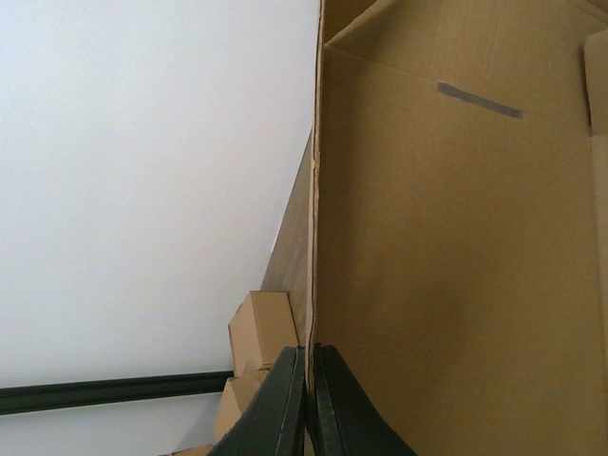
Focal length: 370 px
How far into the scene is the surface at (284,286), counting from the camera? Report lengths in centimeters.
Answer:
Roughly 58.6 cm.
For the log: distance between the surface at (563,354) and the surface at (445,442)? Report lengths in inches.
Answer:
Roughly 3.4 in.
